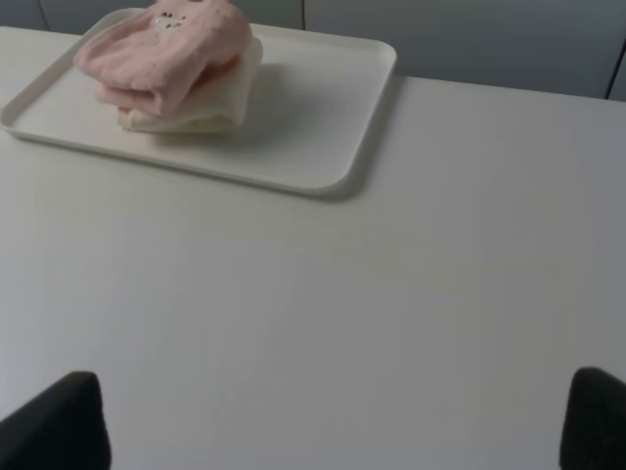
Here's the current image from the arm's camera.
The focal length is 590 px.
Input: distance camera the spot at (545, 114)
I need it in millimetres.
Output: 586 mm
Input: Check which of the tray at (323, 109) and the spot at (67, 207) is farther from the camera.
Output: The tray at (323, 109)
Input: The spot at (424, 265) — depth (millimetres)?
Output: 469 mm
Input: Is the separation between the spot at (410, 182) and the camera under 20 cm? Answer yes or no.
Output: No
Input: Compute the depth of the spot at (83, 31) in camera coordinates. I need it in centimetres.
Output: 82.1 cm
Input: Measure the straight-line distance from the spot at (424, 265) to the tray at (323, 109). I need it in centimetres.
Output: 21.3 cm
